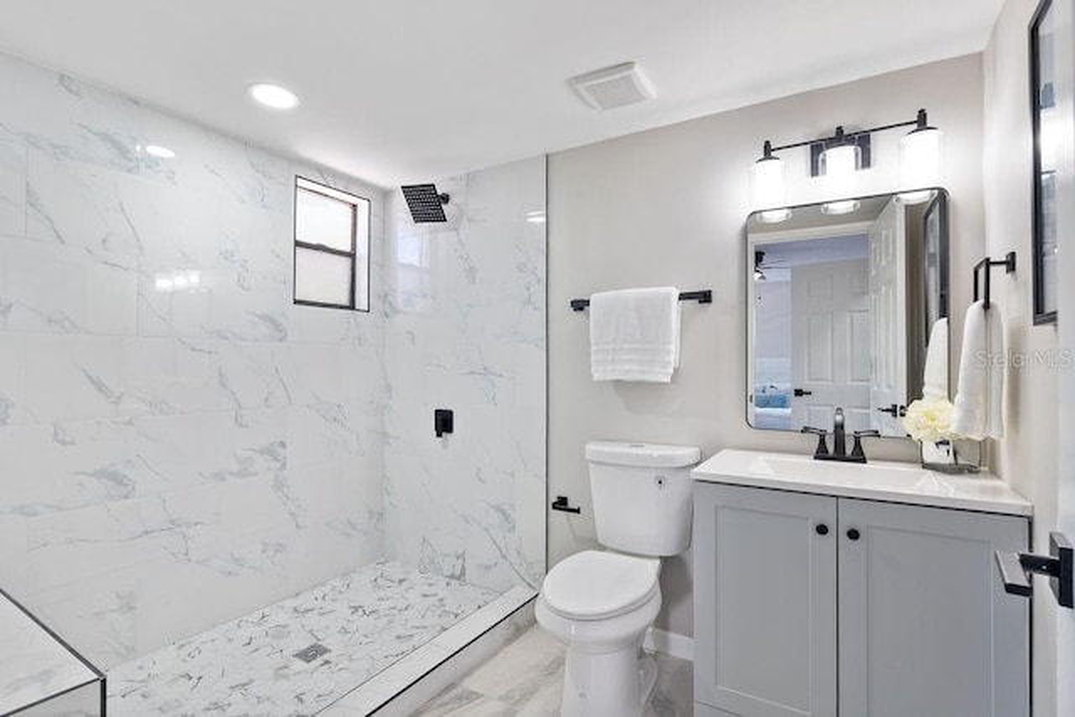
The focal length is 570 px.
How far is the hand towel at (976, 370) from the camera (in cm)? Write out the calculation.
Edges: (982, 301), (976, 440)
Physical size ≈ 37.5 cm
Apparent size = √((982 − 976)² + (440 − 301)²) = 139 px
Distance from the camera = focal length × physical size ÷ apparent size = 570 × 37.5 ÷ 139 = 153.8 cm
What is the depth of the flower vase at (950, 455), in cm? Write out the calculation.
Edges: (919, 457), (980, 456)
Physical size ≈ 19.8 cm
Apparent size = √((980 − 919)² + (457 − 456)²) = 61 px
Distance from the camera = focal length × physical size ÷ apparent size = 570 × 19.8 ÷ 61 = 185.0 cm
